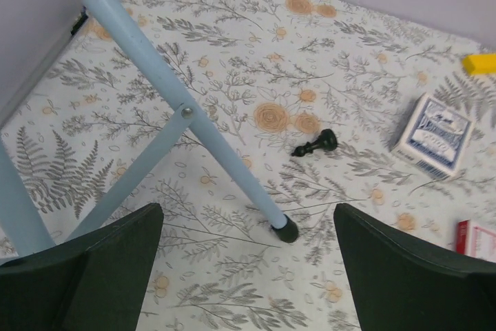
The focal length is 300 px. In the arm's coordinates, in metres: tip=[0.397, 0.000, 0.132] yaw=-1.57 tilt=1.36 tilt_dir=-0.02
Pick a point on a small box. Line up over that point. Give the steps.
Small box: pixel (430, 146)
Where the gripper would land: (234, 255)
Offset right in the image ≈ 0.204 m
Offset up in the image ≈ 0.114 m
Image right, in the arm's axes = (cos(yaw), sin(yaw)) = (cos(-1.57), sin(-1.57)) = (0.001, -1.000)
Image up, in the arm's axes = (-sin(yaw), cos(yaw)) = (1.000, 0.001)
Move = offset right × image right + offset up × image up = 0.204 × (0.001, -1.000) + 0.114 × (1.000, 0.001) = (0.114, -0.204) m
Goal = tip + move = (0.397, 0.000) + (0.114, -0.204) = (0.511, -0.204) m
Length of the move = √(0.114² + (-0.204)²) = 0.234 m
Lined up already (within 0.02 m)? 0.234 ≥ 0.02, so no
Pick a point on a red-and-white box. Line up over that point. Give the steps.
Red-and-white box: pixel (479, 241)
Where the gripper would land: (234, 255)
Offset right in the image ≈ 0.229 m
Offset up in the image ≈ 0.016 m
Image right, in the arm's axes = (cos(yaw), sin(yaw)) = (cos(-1.57), sin(-1.57)) = (0.001, -1.000)
Image up, in the arm's axes = (-sin(yaw), cos(yaw)) = (1.000, 0.001)
Move = offset right × image right + offset up × image up = 0.229 × (0.001, -1.000) + 0.016 × (1.000, 0.001) = (0.016, -0.229) m
Goal = tip + move = (0.397, 0.000) + (0.016, -0.229) = (0.413, -0.229) m
Length of the move = √(0.016² + (-0.229)²) = 0.230 m
Lined up already (within 0.02 m)? 0.230 ≥ 0.02, so no
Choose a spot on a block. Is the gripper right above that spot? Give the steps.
Block: pixel (481, 63)
Where the gripper would land: (234, 255)
Offset right in the image ≈ 0.323 m
Offset up in the image ≈ 0.257 m
Image right, in the arm's axes = (cos(yaw), sin(yaw)) = (cos(-1.57), sin(-1.57)) = (0.001, -1.000)
Image up, in the arm's axes = (-sin(yaw), cos(yaw)) = (1.000, 0.001)
Move = offset right × image right + offset up × image up = 0.323 × (0.001, -1.000) + 0.257 × (1.000, 0.001) = (0.257, -0.323) m
Goal = tip + move = (0.397, 0.000) + (0.257, -0.323) = (0.654, -0.323) m
Length of the move = √(0.257² + (-0.323)²) = 0.413 m
Lined up (within 0.02 m)? 0.413 ≥ 0.02, so no
